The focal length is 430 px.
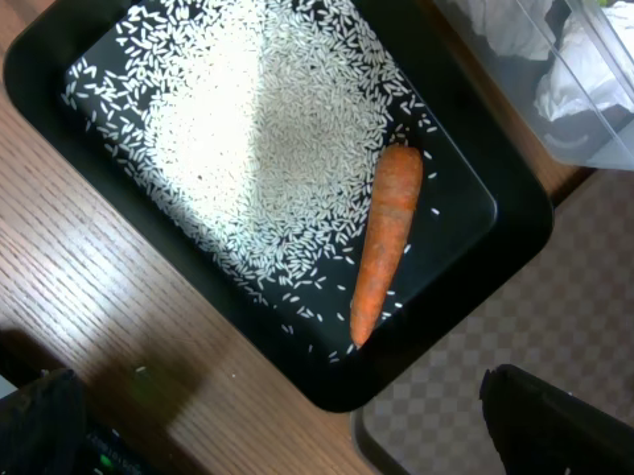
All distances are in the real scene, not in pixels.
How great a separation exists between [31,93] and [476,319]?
1.021ft

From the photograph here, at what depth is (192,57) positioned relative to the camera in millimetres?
240

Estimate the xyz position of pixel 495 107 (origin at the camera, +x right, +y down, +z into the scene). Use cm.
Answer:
(11.6, -8.5, 28.9)

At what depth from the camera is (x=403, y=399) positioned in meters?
0.32

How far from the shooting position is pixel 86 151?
0.768ft

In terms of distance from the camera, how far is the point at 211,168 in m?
0.26

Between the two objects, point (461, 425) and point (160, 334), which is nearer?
point (160, 334)

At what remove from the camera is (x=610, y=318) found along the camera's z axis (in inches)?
13.38

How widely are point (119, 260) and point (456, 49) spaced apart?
248 mm

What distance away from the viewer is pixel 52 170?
23.8cm

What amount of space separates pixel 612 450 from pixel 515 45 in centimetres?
23.0

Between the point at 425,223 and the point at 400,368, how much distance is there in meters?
0.10

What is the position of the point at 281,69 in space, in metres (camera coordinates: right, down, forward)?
(-0.021, -0.100, 0.253)

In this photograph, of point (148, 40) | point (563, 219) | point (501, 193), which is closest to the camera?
point (148, 40)

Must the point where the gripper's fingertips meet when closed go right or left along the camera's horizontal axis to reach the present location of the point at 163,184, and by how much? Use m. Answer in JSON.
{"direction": "left", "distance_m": 0.083}

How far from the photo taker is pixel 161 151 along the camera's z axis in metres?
0.25

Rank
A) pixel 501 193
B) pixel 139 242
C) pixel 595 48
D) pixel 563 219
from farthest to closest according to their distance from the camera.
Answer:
pixel 563 219, pixel 501 193, pixel 139 242, pixel 595 48

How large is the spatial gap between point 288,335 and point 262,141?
0.13 metres

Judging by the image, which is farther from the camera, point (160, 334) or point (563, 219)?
point (563, 219)

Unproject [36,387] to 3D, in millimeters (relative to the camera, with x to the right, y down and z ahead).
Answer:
(-53, 28, 76)

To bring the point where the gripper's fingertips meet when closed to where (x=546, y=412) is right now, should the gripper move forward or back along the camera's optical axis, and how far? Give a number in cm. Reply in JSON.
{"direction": "back", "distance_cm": 1.7}

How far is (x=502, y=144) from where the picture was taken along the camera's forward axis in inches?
10.23

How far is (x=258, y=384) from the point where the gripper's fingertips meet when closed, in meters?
0.21

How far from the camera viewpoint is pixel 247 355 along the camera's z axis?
0.29 m

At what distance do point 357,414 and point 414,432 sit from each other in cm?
4.9

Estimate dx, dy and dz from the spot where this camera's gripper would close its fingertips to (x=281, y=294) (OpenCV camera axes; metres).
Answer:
(-0.014, 0.004, 0.185)

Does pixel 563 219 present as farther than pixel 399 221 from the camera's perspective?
Yes
